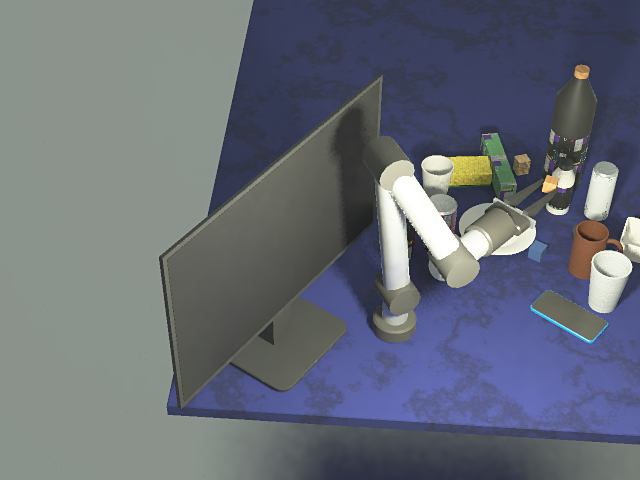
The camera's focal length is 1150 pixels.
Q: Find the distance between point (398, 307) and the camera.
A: I'd estimate 2.2 m.
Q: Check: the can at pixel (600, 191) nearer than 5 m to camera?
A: yep
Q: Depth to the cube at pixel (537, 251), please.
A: Roughly 2.4 m from the viewpoint.
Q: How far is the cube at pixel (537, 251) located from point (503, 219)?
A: That's roughly 0.4 m.
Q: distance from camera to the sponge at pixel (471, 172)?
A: Its depth is about 2.6 m.
